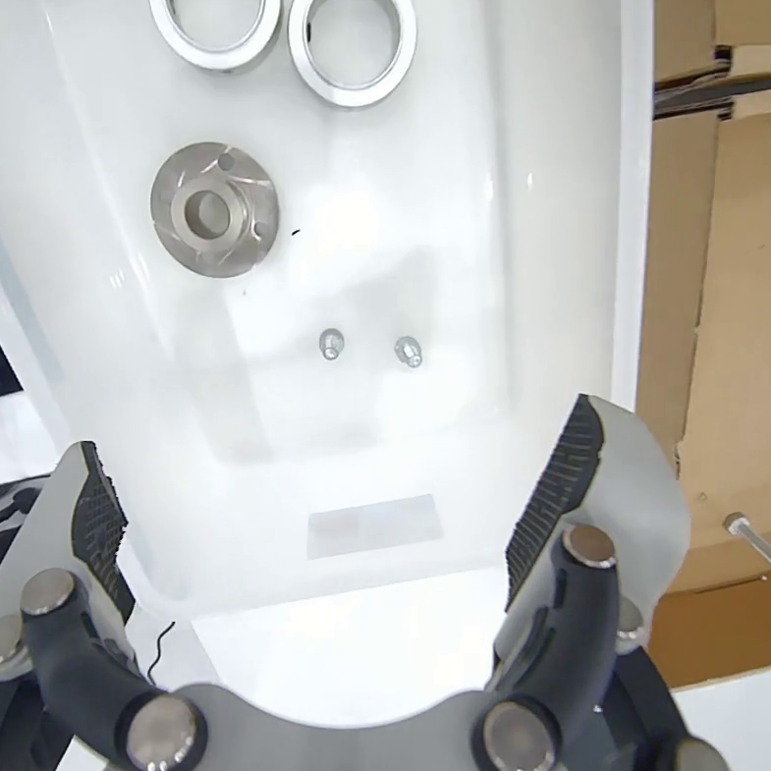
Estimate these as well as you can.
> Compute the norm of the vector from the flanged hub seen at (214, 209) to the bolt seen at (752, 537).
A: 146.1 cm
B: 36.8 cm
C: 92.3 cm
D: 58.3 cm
B
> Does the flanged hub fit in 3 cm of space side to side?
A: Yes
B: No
B
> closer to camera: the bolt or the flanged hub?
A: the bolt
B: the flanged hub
B
